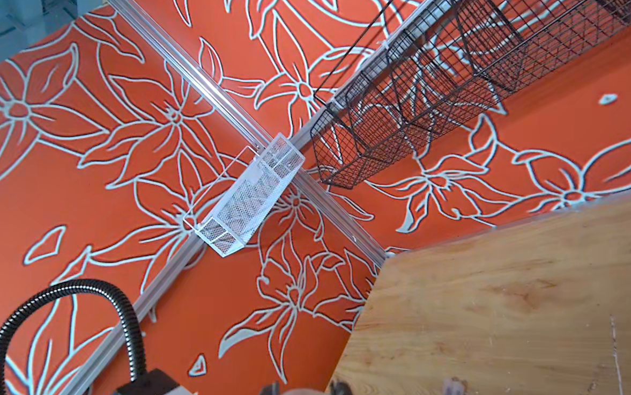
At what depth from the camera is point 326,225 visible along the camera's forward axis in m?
1.00

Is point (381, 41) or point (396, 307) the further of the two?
point (396, 307)

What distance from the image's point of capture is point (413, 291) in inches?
31.59

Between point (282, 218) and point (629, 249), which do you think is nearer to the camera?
point (629, 249)

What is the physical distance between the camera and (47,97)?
738 mm

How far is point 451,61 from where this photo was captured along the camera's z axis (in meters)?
0.57

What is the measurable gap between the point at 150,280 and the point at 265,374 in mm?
319

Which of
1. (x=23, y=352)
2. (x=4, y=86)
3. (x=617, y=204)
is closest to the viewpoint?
(x=617, y=204)

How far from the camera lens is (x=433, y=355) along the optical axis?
632 millimetres

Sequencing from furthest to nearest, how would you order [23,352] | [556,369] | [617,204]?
[23,352]
[617,204]
[556,369]

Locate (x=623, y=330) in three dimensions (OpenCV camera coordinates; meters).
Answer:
(0.358, 0.145, 0.430)

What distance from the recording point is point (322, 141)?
84.5 cm

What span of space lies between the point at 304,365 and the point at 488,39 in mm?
728

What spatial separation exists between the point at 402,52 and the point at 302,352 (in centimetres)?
65.5

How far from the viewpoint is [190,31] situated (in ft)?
2.73

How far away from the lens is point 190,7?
78.0 cm

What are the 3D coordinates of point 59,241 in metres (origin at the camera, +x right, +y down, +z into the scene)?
(-0.495, 0.080, 0.679)

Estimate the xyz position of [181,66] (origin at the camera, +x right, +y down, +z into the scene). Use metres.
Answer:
(-0.339, -0.308, 0.894)

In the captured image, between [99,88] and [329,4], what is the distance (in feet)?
1.80

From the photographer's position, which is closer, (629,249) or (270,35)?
(629,249)

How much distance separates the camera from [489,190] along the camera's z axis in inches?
28.06

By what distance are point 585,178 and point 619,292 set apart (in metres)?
0.20

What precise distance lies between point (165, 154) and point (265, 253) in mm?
321
